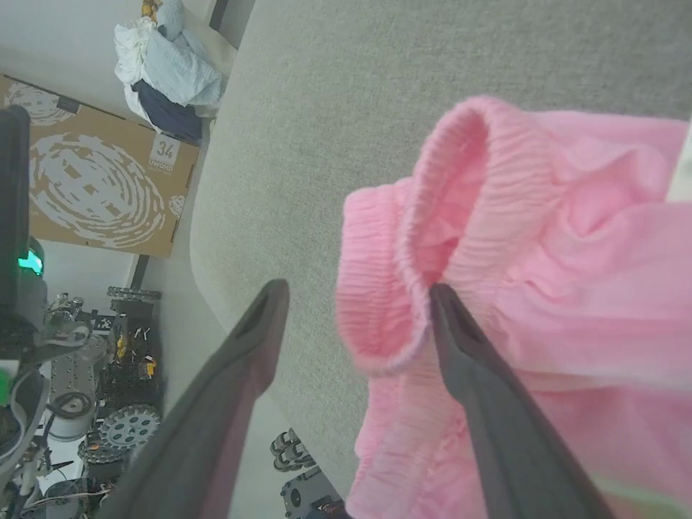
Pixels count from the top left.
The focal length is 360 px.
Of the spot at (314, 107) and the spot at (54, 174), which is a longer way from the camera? the spot at (54, 174)
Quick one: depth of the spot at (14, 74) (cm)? 114.6 centimetres
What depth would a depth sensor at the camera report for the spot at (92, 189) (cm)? 129.8 centimetres
